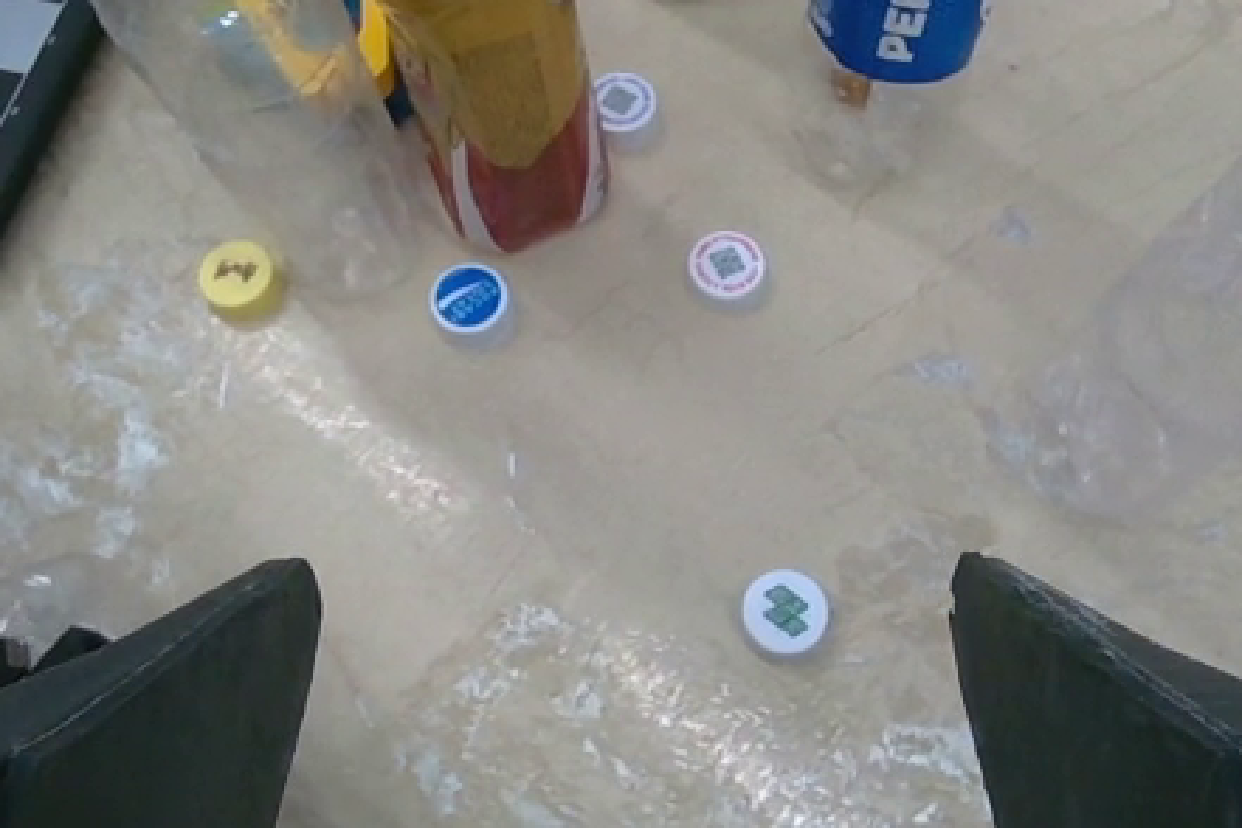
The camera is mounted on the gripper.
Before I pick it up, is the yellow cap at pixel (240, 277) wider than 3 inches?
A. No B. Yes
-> A
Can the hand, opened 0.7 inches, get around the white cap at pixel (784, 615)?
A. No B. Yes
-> A
